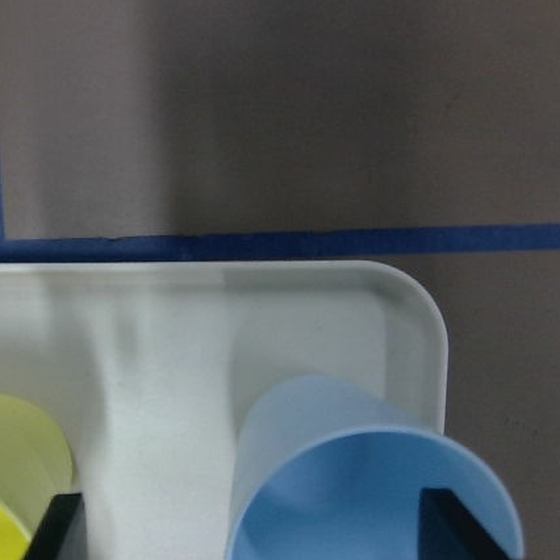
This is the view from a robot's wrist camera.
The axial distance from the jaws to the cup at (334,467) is 74mm.
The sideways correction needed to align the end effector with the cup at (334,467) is 38mm right.
